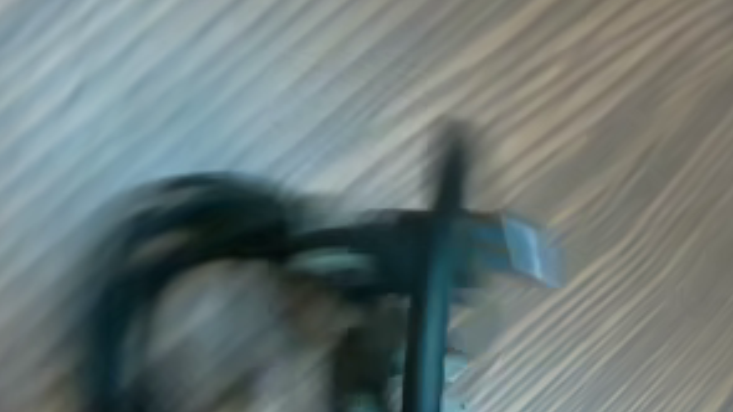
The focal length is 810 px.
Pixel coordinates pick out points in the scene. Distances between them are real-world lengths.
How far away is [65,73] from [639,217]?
0.209 m

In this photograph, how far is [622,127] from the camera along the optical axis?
0.307 m

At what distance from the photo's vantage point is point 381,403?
27.0cm

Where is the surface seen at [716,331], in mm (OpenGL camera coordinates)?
(138, -49, -309)

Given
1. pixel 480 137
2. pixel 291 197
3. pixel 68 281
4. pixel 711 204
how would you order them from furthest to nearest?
pixel 711 204
pixel 480 137
pixel 291 197
pixel 68 281

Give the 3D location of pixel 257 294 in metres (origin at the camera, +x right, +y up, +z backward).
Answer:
(-0.034, -0.028, -0.263)

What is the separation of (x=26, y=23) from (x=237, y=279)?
4.01 inches

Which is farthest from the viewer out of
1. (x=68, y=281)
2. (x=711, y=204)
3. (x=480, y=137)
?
(x=711, y=204)

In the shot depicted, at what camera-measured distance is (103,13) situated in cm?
26.0

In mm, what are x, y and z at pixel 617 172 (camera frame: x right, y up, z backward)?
(97, 13, -304)

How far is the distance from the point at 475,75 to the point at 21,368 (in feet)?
0.578

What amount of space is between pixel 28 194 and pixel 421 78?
13.3cm

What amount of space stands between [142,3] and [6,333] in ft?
0.358

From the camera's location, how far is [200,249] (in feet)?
0.853

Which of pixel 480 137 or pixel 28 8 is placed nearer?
pixel 28 8

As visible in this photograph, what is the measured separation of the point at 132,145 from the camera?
25.9 centimetres

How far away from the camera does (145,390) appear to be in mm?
251

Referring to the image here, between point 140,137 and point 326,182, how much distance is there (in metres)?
0.061

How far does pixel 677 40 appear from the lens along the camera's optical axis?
12.52 inches

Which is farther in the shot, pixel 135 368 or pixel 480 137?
pixel 480 137

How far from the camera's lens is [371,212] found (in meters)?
0.277

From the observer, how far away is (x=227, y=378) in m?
0.258
